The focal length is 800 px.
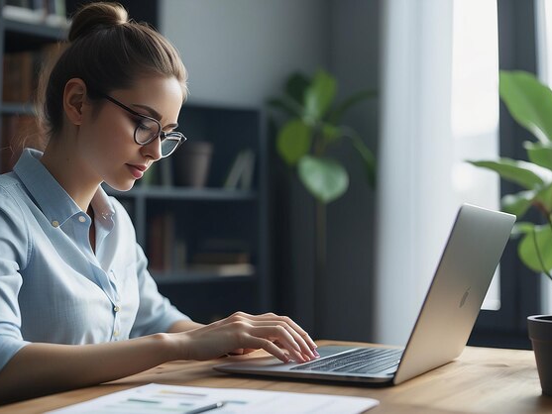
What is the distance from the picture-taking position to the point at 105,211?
1541 mm

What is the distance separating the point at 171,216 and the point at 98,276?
1.88 meters

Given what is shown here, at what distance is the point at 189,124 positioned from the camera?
354 cm

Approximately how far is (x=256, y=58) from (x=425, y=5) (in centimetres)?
87

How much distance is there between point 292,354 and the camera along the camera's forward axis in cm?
119

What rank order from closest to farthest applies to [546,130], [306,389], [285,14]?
[306,389] < [546,130] < [285,14]

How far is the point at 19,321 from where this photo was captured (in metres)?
1.14

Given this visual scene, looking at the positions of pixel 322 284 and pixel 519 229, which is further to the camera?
pixel 322 284

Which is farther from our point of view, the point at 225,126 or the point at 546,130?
the point at 225,126

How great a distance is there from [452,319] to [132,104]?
65 cm

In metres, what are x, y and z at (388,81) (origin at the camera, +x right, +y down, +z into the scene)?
(0.47, -0.52, 3.33)

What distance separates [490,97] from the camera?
3189mm

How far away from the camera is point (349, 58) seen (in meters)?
3.75

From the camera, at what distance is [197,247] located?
3.53 meters

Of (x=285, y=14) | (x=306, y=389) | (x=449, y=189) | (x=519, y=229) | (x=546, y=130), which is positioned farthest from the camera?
(x=285, y=14)

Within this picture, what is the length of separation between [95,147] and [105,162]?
3 centimetres

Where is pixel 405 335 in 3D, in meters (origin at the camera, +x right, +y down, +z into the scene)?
(0.53, 0.53, 3.28)

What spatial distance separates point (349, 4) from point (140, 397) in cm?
308

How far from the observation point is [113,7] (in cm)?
156

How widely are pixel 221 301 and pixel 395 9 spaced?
1.48 meters

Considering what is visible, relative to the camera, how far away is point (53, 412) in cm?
88

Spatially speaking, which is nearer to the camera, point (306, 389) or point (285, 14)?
point (306, 389)

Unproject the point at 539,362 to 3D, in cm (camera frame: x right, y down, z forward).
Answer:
(35, 21, 106)
